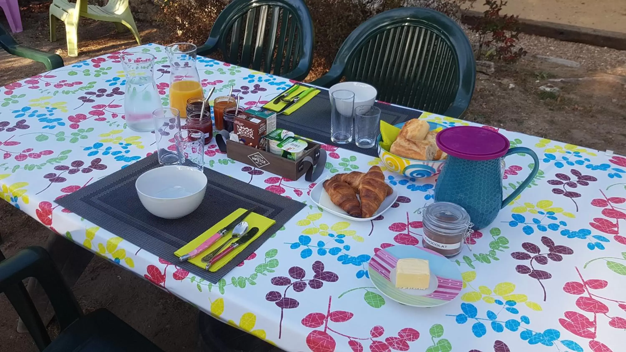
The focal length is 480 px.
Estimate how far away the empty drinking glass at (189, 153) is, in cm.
135.8
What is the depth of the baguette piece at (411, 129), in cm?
137.0
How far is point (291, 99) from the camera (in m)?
1.745
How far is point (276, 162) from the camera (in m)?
1.341
